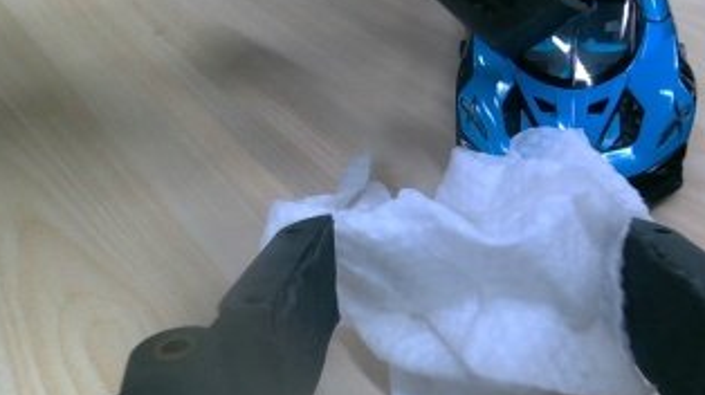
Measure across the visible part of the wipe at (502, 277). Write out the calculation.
Physical span ≈ 6.0 cm
Edge pixels: (369, 346), (642, 206)
Apparent span = √((642 − 369)² + (346 − 206)²) = 307 px
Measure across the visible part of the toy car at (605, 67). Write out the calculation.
Physical span ≈ 6.6 cm
Edge pixels: (465, 41), (695, 85)
Apparent span = √((695 − 465)² + (85 − 41)²) = 234 px
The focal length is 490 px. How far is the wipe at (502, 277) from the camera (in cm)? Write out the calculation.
Depth = focal length × physical span / apparent span = 490 × 6.0 / 307 = 9.6 cm
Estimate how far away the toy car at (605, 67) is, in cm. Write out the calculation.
Depth = focal length × physical span / apparent span = 490 × 6.6 / 234 = 13.8 cm
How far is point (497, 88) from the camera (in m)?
0.14
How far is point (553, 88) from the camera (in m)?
0.14
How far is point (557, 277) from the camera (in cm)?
8.9
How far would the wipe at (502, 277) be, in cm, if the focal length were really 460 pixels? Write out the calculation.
Depth = focal length × physical span / apparent span = 460 × 6.0 / 307 = 9.0 cm
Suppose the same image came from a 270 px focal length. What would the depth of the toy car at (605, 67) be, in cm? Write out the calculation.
Depth = focal length × physical span / apparent span = 270 × 6.6 / 234 = 7.6 cm
